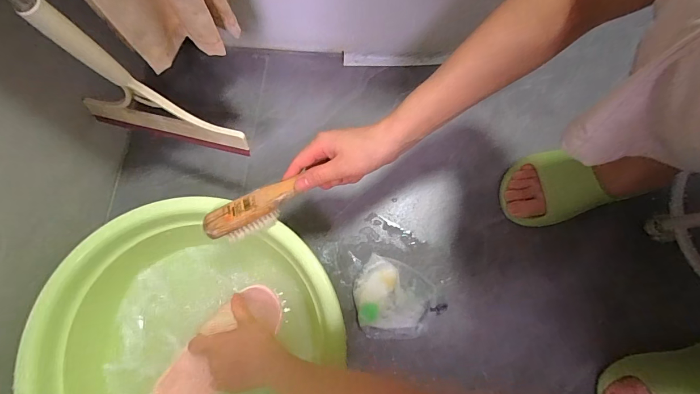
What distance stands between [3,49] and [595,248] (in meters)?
0.83

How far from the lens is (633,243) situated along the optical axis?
1.944 ft

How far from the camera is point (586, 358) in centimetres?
55.3

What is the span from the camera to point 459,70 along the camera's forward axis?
0.38m

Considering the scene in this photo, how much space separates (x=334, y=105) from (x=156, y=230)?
1.130 feet

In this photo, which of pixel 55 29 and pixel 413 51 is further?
pixel 413 51

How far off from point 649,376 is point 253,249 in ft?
1.97

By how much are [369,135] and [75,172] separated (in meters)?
0.43

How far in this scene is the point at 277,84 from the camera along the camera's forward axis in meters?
0.66

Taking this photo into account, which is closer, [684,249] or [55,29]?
[55,29]

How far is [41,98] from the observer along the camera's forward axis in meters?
0.46

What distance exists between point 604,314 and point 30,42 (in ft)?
2.79

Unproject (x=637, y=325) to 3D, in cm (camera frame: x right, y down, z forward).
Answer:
(44.7, 20.0, 57.4)

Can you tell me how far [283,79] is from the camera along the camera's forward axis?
660 millimetres

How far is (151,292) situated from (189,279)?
53mm

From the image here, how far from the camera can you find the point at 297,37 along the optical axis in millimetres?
619

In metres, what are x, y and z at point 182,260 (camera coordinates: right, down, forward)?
(-0.247, 0.094, 0.543)

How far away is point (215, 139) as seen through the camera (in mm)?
489

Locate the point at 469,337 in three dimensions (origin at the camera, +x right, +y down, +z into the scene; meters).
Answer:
(0.184, 0.216, 0.568)

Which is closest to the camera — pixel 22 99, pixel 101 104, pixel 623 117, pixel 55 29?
pixel 623 117

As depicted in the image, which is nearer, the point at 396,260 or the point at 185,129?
the point at 185,129

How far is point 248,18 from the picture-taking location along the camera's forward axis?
0.58m

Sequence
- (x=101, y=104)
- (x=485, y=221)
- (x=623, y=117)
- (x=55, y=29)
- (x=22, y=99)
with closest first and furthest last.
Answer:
(x=623, y=117)
(x=55, y=29)
(x=22, y=99)
(x=101, y=104)
(x=485, y=221)
